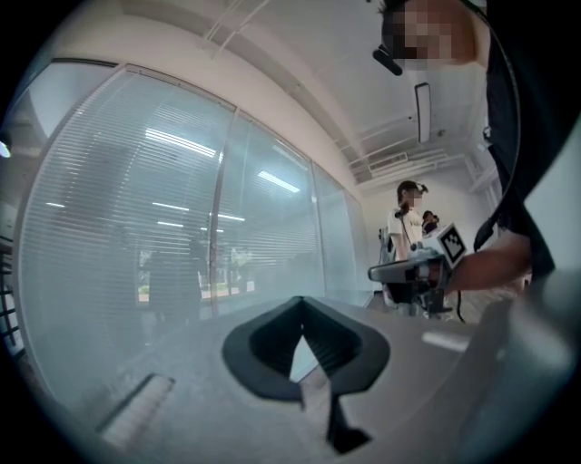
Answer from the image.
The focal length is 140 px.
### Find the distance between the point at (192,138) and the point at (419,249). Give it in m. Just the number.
1.132

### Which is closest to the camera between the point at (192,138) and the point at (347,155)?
point at (192,138)

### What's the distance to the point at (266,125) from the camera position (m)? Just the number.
1.126

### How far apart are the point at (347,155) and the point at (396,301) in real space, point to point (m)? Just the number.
3.536

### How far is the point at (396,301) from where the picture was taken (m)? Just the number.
0.211

